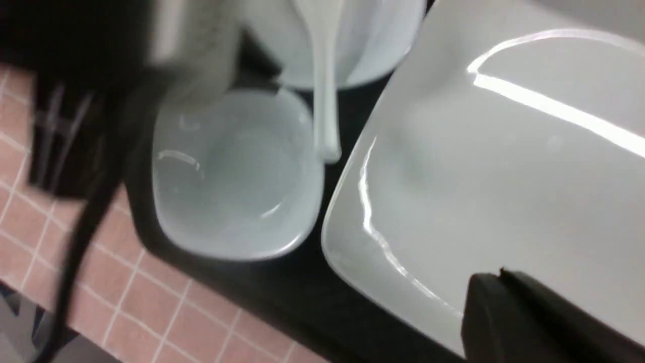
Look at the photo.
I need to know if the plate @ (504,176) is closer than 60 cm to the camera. yes
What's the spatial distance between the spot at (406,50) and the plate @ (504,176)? It comes to 10.2 cm.
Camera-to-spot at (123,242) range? Somewhere near 37.9 cm.
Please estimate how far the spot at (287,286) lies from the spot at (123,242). Best guess: 14.9 cm.
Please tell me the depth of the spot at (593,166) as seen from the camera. Estimated at 27.6 cm.
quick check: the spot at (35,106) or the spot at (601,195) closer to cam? Closer: the spot at (35,106)
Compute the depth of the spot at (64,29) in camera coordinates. 13.9 cm, roughly.
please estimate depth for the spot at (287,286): Close to 33.8 cm.
